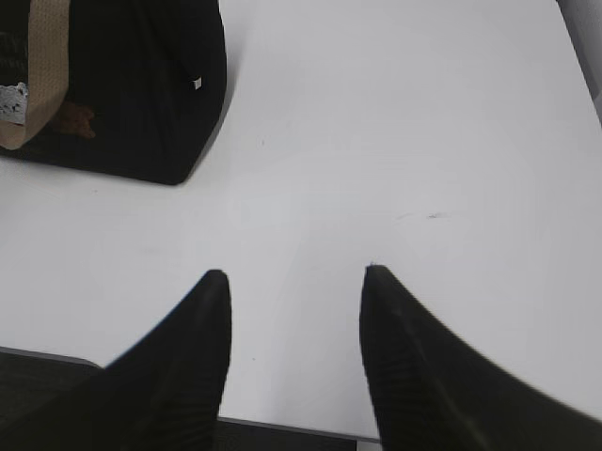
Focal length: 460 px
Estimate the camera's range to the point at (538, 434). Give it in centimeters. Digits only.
5.7

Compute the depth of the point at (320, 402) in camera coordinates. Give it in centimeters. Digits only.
31.2

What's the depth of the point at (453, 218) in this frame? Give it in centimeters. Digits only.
40.0

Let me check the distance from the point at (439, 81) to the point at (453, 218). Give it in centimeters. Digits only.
17.3

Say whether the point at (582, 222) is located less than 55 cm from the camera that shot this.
Yes.

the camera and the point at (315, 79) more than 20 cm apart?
Yes.

